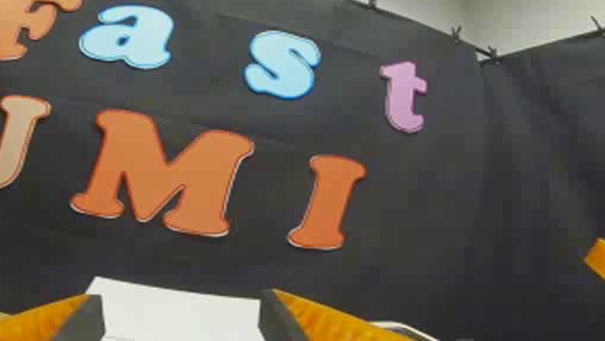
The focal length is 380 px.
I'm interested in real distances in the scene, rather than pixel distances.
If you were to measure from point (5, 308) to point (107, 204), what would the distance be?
1.442ft

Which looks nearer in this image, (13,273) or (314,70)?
(13,273)

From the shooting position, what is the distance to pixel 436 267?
44.05 inches

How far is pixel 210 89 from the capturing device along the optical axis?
2.924 feet

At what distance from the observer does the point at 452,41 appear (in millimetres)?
1155

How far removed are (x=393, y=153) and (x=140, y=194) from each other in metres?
0.684

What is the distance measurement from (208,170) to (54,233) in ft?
1.344

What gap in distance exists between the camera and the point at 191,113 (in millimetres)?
871

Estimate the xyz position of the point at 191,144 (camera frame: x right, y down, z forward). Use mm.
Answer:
(-260, -70, 858)

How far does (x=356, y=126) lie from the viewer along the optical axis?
3.338ft

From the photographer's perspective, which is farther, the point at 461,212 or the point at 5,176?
the point at 461,212

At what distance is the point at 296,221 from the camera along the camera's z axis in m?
0.946

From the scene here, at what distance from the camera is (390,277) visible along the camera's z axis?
1.053m

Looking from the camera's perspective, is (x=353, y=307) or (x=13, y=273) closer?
(x=13, y=273)

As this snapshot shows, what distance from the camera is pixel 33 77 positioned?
0.721 m

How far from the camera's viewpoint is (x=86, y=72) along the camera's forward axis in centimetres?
77.4

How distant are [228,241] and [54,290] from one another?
17.94 inches

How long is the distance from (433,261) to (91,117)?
107.7 centimetres

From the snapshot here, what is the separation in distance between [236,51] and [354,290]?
79.8 cm

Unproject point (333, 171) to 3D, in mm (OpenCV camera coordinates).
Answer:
(81, 4, 983)

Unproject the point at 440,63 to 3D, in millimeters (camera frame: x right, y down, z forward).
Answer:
(474, -372, 1136)
